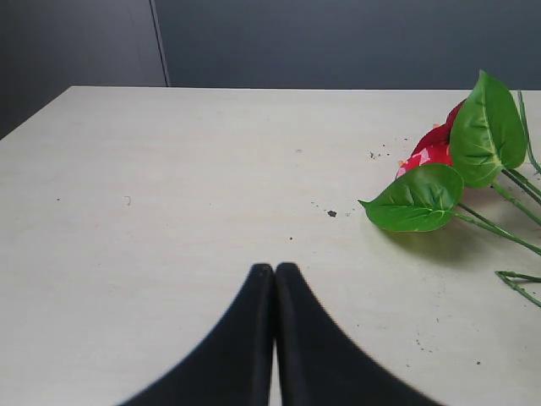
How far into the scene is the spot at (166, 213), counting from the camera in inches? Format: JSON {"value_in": 16.3}
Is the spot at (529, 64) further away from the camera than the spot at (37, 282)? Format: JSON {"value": true}
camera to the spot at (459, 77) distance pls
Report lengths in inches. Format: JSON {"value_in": 32.1}
